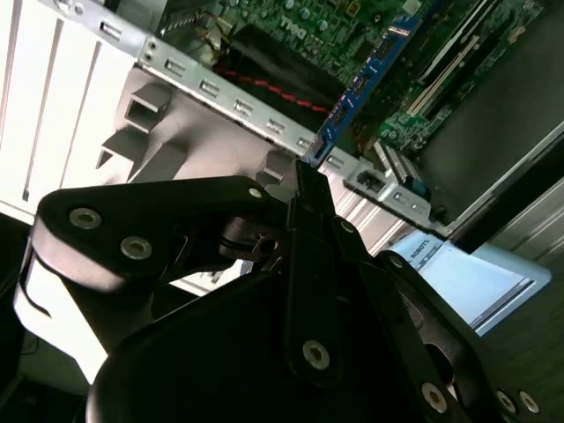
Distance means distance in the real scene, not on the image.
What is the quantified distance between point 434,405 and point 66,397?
266.3 cm

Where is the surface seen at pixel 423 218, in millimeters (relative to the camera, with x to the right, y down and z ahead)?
(99, 7, 243)

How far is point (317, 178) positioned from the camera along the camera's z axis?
0.523ft

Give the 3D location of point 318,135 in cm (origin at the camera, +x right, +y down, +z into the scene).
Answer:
(1.8, -3.6, 17.0)

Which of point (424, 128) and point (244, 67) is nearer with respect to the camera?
point (244, 67)

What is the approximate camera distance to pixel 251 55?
7.98 inches

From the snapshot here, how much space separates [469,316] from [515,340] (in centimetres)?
168.8

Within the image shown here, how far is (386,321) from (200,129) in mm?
348

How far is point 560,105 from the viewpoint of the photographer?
0.807 ft

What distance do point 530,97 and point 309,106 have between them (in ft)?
0.638

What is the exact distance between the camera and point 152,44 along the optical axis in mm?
191

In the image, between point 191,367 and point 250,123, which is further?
point 250,123

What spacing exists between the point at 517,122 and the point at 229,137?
27.4cm

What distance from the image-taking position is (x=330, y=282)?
89mm

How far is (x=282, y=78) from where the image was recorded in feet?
0.685

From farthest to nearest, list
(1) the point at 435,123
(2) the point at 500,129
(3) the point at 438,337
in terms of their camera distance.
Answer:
(1) the point at 435,123, (2) the point at 500,129, (3) the point at 438,337

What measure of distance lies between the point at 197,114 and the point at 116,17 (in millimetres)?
196

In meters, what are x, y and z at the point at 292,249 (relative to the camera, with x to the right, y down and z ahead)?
(0.003, 0.011, 0.094)

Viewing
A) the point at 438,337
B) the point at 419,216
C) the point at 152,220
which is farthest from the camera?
the point at 419,216

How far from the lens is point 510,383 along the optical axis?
0.296 ft

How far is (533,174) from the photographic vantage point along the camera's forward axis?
22.2 cm

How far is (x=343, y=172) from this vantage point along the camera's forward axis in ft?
0.741

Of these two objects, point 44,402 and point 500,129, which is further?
point 44,402
